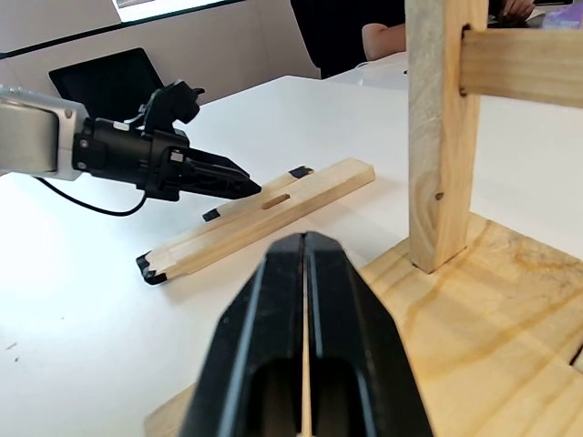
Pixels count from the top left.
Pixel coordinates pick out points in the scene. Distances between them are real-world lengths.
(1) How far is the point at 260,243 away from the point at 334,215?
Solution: 3.1 inches
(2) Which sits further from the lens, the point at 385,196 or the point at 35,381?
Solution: The point at 385,196
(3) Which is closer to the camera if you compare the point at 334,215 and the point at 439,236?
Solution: The point at 439,236
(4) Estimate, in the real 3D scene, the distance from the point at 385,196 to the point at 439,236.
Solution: 5.3 inches
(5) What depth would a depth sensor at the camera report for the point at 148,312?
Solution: 8.7 inches
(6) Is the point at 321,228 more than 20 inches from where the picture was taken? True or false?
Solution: False
